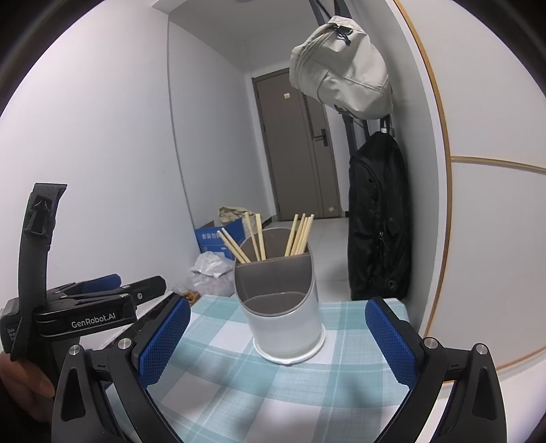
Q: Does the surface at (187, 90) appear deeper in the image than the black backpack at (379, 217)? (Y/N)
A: Y.
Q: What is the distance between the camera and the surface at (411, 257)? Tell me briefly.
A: 43 centimetres from the camera.
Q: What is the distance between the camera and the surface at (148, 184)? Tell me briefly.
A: It's about 109 centimetres away.
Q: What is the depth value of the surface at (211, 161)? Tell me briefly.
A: The depth is 169 centimetres.
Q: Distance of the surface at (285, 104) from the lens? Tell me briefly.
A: The depth is 222 centimetres.
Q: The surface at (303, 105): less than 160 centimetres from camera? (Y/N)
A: N.
